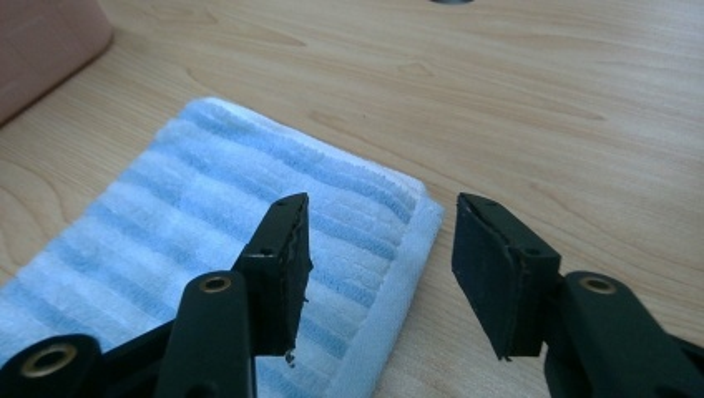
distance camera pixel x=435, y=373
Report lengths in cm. Somewhere near 12.4 cm.
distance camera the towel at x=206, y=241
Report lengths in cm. Somewhere near 13.6 cm.
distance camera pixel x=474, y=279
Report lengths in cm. Somewhere near 8.9 cm.
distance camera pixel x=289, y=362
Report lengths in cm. Somewhere near 11.1 cm.
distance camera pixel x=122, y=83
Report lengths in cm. Somewhere near 21.8 cm.
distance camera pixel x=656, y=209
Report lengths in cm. Somewhere near 15.4 cm.
